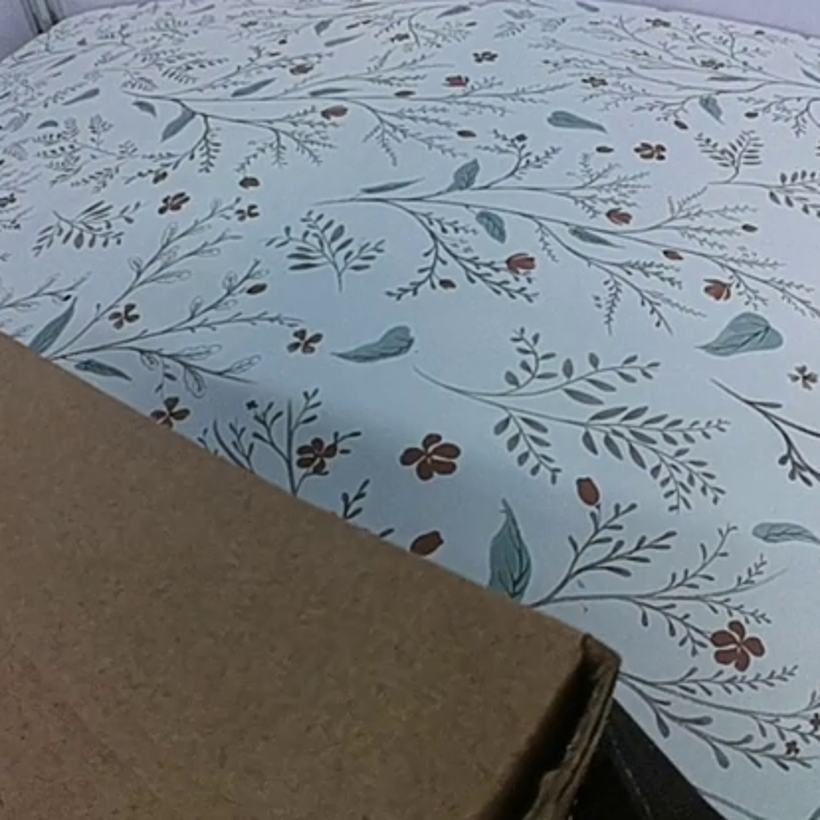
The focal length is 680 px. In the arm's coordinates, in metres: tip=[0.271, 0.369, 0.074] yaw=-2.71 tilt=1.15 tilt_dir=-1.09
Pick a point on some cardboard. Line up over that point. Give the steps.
Cardboard: at (319, 658)
Spot straight below the gripper: (420, 724)
Gap right in the image ≈ -0.007 m
Gap up in the image ≈ 0.001 m
Image right, in the arm's axes = (cos(yaw), sin(yaw)) = (cos(-2.71), sin(-2.71)) = (-0.908, -0.418)
Image up, in the arm's axes = (-sin(yaw), cos(yaw)) = (0.418, -0.908)
Move = gap right × image right + gap up × image up = -0.007 × (-0.908, -0.418) + 0.001 × (0.418, -0.908) = (0.007, 0.002) m
Goal = tip + move = (0.271, 0.369) + (0.007, 0.002) = (0.278, 0.371) m
Distance to move = √(0.007² + 0.002²) = 0.007 m
Lined up before moving (within 0.02 m)? 0.007 < 0.02, so yes
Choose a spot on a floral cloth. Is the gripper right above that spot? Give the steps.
Floral cloth: at (632, 309)
Spot straight below the gripper: (420, 724)
Gap right in the image ≈ 0.074 m
Gap up in the image ≈ 0.151 m
Image right, in the arm's axes = (cos(yaw), sin(yaw)) = (cos(-2.71), sin(-2.71)) = (-0.908, -0.418)
Image up, in the arm's axes = (-sin(yaw), cos(yaw)) = (0.418, -0.908)
Move = gap right × image right + gap up × image up = 0.074 × (-0.908, -0.418) + 0.151 × (0.418, -0.908) = (-0.004, -0.168) m
Goal = tip + move = (0.271, 0.369) + (-0.004, -0.168) = (0.267, 0.201) m
Distance to move = √((-0.004)² + (-0.168)²) = 0.168 m
Lined up (within 0.02 m)? 0.168 ≥ 0.02, so no
